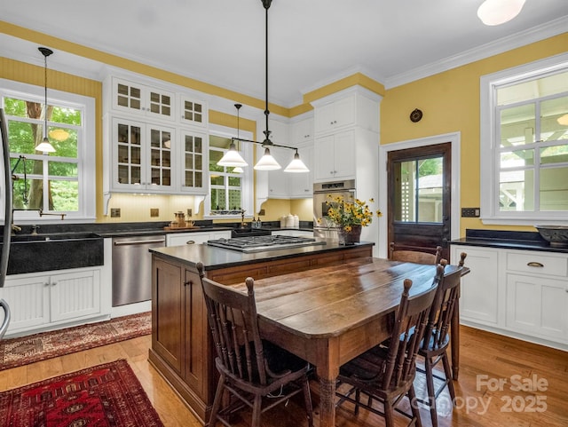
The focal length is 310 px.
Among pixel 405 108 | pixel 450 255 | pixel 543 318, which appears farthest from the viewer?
pixel 405 108

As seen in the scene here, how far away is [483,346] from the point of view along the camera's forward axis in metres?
2.74

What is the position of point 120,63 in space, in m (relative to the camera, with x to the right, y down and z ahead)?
(-1.92, -1.76, 3.60)

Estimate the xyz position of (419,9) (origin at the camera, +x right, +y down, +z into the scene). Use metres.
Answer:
(1.23, -1.86, 2.79)

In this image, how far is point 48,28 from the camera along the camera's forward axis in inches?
122

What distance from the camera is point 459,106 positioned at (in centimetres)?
363

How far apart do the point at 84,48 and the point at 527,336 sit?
5305mm

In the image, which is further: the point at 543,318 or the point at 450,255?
the point at 450,255

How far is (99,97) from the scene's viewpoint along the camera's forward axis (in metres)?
3.84

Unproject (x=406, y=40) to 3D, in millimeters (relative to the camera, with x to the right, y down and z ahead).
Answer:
(1327, -1869, 3318)

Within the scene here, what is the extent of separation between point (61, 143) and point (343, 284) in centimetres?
380

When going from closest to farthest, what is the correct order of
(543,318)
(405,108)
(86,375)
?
(86,375) < (543,318) < (405,108)

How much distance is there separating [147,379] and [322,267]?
4.96 ft

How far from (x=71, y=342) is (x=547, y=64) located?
5.30 meters

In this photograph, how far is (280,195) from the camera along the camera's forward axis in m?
5.43

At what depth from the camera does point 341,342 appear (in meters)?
1.19

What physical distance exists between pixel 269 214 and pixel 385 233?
2132 mm

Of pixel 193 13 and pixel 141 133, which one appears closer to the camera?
pixel 193 13

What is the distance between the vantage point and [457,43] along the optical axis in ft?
11.0

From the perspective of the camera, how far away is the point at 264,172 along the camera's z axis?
5250mm

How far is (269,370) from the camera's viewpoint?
1397mm

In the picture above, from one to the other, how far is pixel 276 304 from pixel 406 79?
12.7 ft

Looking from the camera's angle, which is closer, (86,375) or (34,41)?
(86,375)
